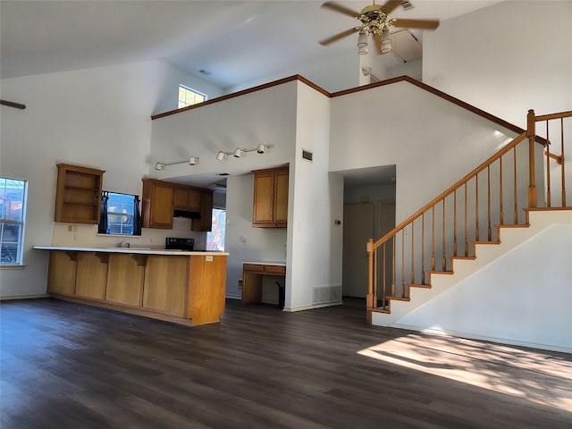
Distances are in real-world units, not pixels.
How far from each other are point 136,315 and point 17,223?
3190 mm

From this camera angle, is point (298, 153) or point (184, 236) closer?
point (298, 153)

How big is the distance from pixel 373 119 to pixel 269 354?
453 centimetres

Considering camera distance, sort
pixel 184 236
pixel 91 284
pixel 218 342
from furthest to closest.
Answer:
pixel 184 236, pixel 91 284, pixel 218 342

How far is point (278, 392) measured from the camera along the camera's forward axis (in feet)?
8.66

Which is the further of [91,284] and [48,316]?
[91,284]

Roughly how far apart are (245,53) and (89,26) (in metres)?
4.26

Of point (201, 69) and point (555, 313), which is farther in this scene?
point (201, 69)

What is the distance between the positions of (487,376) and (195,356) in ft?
7.92

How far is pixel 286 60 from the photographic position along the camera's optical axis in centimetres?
908

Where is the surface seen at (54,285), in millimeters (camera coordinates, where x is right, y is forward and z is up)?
(-4059, 6930, -1248)

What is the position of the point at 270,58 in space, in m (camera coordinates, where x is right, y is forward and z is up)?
(-0.36, 9.01, 3.56)

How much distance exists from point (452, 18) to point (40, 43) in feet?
22.3

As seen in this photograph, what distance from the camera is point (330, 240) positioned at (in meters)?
7.17

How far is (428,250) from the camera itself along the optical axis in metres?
5.95

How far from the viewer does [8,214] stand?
22.0 ft

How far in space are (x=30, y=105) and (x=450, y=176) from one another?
280 inches

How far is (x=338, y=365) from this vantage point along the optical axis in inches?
131

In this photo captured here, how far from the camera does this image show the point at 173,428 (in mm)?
2064

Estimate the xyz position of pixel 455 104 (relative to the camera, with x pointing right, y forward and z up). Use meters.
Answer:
(2.53, 5.90, 1.65)

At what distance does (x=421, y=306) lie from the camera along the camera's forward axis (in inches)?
190

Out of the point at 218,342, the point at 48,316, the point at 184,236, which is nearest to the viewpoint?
the point at 218,342

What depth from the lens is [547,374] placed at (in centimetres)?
322
